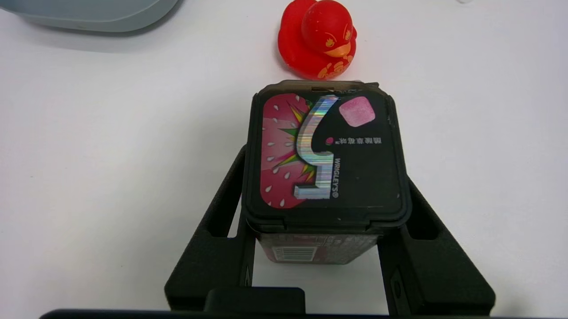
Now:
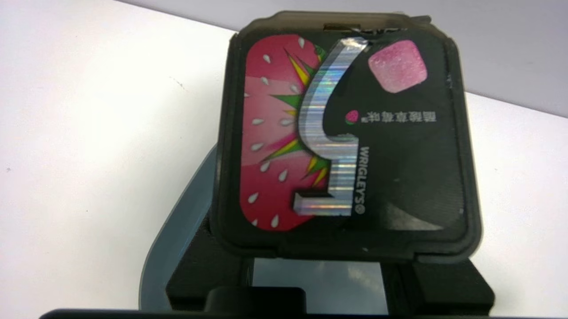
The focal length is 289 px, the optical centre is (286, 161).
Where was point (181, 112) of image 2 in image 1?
out of view
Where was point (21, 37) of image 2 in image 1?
out of view
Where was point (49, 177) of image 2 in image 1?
out of view
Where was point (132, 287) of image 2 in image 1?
out of view
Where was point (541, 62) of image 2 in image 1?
out of view
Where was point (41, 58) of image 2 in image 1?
out of view
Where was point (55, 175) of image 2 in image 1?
out of view
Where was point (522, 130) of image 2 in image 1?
out of view
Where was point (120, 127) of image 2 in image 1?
out of view
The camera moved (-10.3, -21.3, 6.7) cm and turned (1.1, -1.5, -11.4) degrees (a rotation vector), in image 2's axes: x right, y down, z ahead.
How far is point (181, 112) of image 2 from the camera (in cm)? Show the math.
Same point in image 1: out of view, so can't triangulate
Depth: about 19.7 cm
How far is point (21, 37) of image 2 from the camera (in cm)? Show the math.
Same point in image 1: out of view, so can't triangulate
Depth: about 22.1 cm
